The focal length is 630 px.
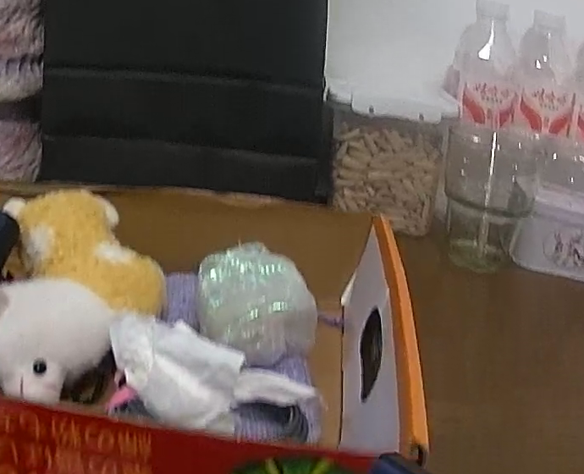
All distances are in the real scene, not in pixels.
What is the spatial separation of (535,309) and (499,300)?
3.0cm

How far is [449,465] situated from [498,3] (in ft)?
1.440

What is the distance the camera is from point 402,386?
23.2 centimetres

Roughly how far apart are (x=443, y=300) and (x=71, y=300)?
28.0 centimetres

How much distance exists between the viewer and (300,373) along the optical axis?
32.9 cm

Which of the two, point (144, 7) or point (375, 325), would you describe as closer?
point (375, 325)

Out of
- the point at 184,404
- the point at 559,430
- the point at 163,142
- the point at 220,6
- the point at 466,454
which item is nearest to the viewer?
the point at 184,404

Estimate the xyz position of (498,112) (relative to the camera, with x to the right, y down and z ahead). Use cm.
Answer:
(19.6, -11.9, 56.4)

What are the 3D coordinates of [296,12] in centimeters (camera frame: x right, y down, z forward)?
(0.9, -18.3, 49.3)

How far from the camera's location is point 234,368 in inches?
9.71

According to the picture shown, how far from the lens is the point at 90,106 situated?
539mm

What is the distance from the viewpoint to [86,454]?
0.194 metres

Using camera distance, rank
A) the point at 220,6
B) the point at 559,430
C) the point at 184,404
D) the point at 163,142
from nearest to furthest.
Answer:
the point at 184,404, the point at 559,430, the point at 220,6, the point at 163,142

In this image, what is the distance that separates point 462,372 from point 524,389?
1.61 inches

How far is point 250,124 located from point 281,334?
261 mm

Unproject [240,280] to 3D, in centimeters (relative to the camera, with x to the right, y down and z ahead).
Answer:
(-2.6, 2.2, 32.1)

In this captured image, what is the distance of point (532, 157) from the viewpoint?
0.553 meters

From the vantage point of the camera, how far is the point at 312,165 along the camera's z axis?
539mm

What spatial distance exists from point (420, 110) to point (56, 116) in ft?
1.062

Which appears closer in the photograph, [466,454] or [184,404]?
[184,404]

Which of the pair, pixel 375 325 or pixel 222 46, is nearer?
pixel 375 325

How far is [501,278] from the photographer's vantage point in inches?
20.08

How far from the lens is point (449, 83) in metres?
0.597
